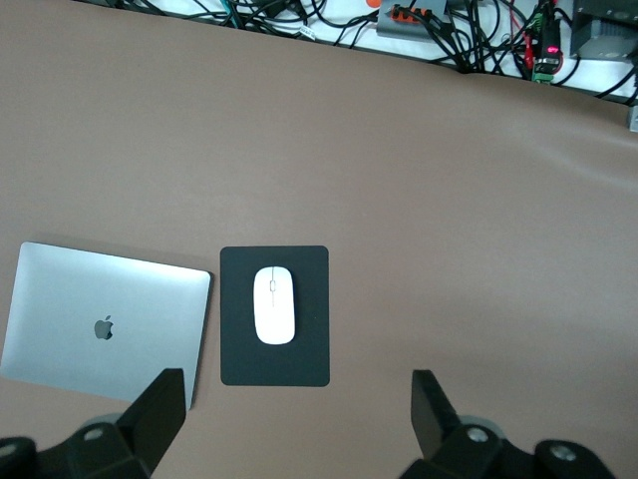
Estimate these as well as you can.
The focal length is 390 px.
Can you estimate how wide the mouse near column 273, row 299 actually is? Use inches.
That'd be about 2.2 inches.
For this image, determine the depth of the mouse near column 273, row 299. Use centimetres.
The mouse near column 273, row 299 sits about 56.2 centimetres away.
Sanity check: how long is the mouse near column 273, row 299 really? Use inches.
It's about 4.5 inches long.
